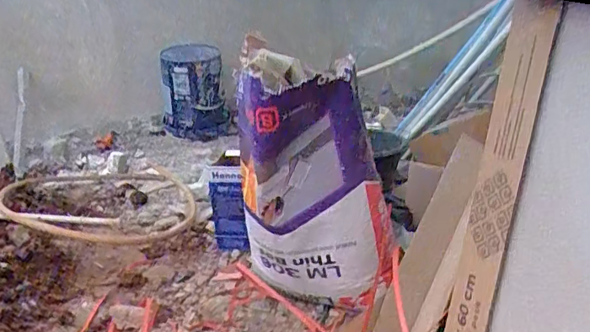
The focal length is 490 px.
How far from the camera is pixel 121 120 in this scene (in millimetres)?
2352

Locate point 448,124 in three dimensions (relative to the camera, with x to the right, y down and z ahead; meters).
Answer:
(0.396, -0.107, 1.261)

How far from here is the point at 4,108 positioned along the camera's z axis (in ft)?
6.455

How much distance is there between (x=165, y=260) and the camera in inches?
47.83

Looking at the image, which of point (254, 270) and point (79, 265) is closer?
point (254, 270)

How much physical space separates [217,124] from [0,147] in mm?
854

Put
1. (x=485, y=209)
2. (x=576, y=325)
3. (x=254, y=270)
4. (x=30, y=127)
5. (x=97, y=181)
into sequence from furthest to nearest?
(x=30, y=127)
(x=97, y=181)
(x=254, y=270)
(x=485, y=209)
(x=576, y=325)

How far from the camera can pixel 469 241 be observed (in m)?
0.706

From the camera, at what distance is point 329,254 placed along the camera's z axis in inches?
35.54

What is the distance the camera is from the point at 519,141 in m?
0.599

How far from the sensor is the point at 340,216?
0.879 meters

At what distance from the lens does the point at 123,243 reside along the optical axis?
1.261 metres

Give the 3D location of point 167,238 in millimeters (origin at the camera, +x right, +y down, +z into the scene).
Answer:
(-344, 197, 1320)

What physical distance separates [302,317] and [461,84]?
90.3cm

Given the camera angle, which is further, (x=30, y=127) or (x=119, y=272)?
(x=30, y=127)

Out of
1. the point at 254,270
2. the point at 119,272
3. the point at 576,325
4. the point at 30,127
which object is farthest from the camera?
the point at 30,127

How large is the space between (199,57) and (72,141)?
0.654m

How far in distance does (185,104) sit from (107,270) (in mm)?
1092

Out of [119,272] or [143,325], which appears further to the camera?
[119,272]

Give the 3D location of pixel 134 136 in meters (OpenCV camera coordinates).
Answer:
(-0.765, -0.139, 2.332)

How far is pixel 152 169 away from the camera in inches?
74.33

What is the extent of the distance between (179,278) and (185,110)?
113.1 cm

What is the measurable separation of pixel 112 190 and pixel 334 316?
1.084 meters
